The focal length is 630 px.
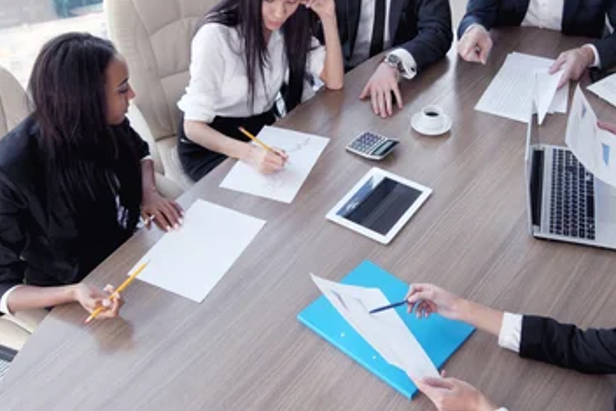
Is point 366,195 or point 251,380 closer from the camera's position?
point 251,380

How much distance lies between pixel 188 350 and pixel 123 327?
15cm

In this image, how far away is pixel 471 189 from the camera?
61.5 inches

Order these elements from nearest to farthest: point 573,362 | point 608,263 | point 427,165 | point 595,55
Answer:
point 573,362
point 608,263
point 427,165
point 595,55

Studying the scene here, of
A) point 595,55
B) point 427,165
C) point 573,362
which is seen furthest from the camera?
point 595,55

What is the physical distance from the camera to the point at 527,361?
1.16m

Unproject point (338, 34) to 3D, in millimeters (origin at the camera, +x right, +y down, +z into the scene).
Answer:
(109, -596, 2173)

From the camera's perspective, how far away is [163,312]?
1295 mm

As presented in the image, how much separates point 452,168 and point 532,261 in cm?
37

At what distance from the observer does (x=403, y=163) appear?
1.66 m

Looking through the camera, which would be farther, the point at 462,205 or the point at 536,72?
the point at 536,72

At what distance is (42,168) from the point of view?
4.89 ft

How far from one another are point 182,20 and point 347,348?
4.79 ft

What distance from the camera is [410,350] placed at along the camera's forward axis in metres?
1.15

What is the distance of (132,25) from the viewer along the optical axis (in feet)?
6.84

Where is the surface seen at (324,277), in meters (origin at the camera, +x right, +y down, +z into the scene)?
(0.04, 0.15, 1.34)

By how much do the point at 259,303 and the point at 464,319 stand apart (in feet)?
1.34

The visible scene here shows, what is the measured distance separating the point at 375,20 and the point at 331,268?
1.32 meters

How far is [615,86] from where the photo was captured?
1.93 metres

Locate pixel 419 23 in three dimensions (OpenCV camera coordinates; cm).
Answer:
(41, -67, 227)

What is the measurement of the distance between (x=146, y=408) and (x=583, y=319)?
846 mm

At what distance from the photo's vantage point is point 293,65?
6.71 ft

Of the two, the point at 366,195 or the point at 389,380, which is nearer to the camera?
the point at 389,380
